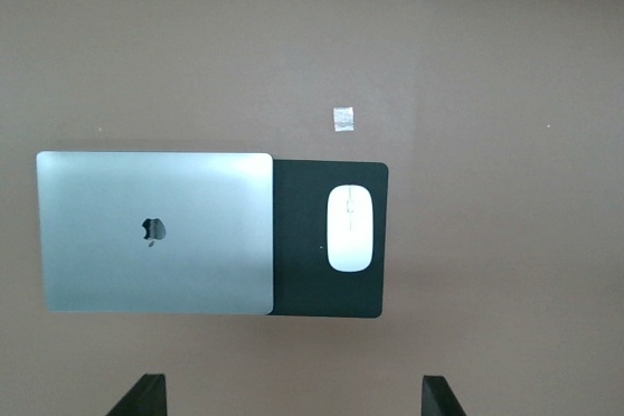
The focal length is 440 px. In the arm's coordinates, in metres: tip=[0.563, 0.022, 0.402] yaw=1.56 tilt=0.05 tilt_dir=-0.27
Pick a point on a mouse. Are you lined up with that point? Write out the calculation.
Mouse: pixel (349, 208)
Going straight down, the gripper lands at: (318, 227)
Error right in the picture: about 0.041 m
Error up in the picture: about 0.025 m
Picture right, in the arm's axes = (cos(yaw), sin(yaw)) = (cos(1.56), sin(1.56)) = (0.011, 1.000)
Picture up, in the arm's axes = (-sin(yaw), cos(yaw)) = (-1.000, 0.011)
Move = error right * picture right + error up * picture up = 0.041 * (0.011, 1.000) + 0.025 * (-1.000, 0.011) = (-0.025, 0.041) m
New position = tip + move = (0.563, 0.022) + (-0.025, 0.041) = (0.538, 0.063) m
Length of the move = sqrt((-0.025)^2 + 0.041^2) = 0.048 m
Lined up (within 0.02 m)? 0.048 >= 0.02, so no
